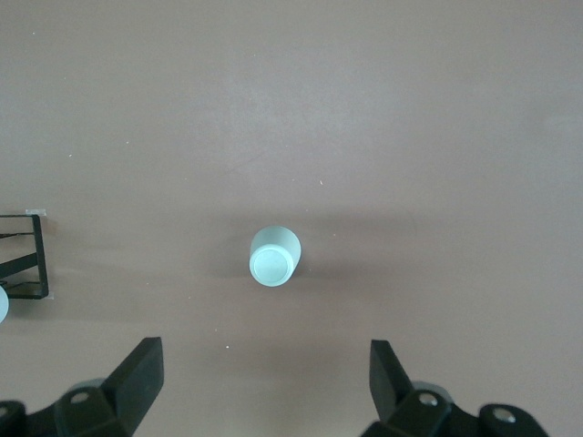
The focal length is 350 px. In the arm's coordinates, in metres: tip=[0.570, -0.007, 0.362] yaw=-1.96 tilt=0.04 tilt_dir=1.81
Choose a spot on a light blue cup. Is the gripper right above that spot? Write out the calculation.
Light blue cup: at (276, 248)
Spot straight below the gripper: (291, 226)
Error right in the picture ≈ -0.018 m
Error up in the picture ≈ -0.015 m
Picture right, in the arm's axes = (cos(yaw), sin(yaw)) = (cos(-1.96), sin(-1.96)) = (-0.379, -0.925)
Picture up, in the arm's axes = (-sin(yaw), cos(yaw)) = (0.925, -0.379)
Move = error right × picture right + error up × picture up = -0.018 × (-0.379, -0.925) + (-0.015) × (0.925, -0.379) = (-0.007, 0.022) m
New position = tip + move = (0.570, -0.007) + (-0.007, 0.022) = (0.563, 0.015) m
Length of the move = √((-0.007)² + 0.022²) = 0.023 m
Lined up (within 0.02 m)? 0.023 ≥ 0.02, so no
